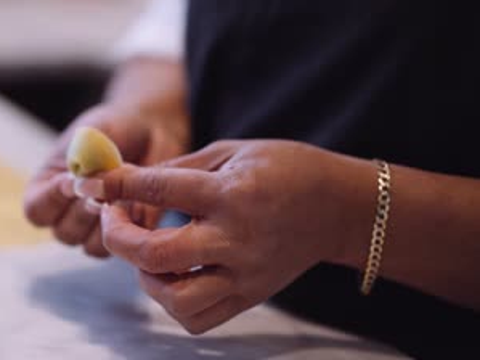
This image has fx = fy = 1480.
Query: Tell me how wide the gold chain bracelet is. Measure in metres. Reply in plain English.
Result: The breadth of the gold chain bracelet is about 0.007 m.
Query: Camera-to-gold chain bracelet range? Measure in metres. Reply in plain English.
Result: The distance between the lens and the gold chain bracelet is 0.763 m.
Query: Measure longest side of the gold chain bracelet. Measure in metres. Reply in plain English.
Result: Measured end to end, the gold chain bracelet is approximately 0.068 m.
